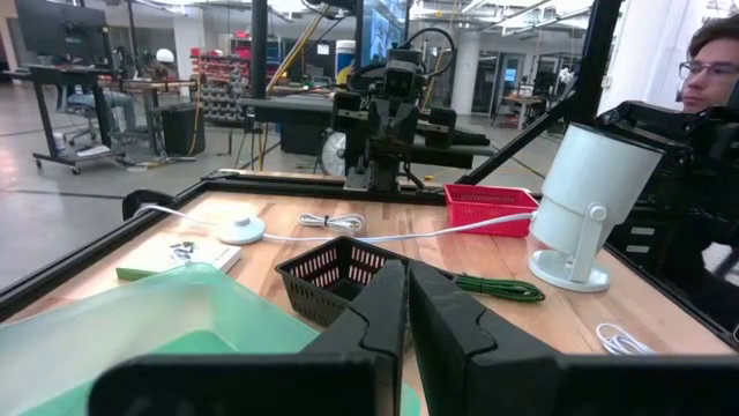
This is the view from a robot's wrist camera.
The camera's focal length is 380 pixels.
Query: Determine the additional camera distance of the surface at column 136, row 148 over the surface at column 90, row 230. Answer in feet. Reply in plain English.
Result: 4.1 ft, approximately.
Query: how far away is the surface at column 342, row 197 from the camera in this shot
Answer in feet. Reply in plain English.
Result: Maybe 2.0 ft.
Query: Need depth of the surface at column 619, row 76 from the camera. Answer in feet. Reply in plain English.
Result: Its depth is about 11.4 ft.
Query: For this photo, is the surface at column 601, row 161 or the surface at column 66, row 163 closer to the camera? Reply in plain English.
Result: The surface at column 601, row 161 is the nearer one.
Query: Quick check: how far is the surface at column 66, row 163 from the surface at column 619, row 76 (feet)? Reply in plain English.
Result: approx 15.4 ft
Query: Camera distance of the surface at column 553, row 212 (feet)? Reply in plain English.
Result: I'd estimate 1.4 ft.
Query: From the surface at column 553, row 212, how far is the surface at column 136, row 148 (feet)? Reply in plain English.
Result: Close to 12.0 ft.
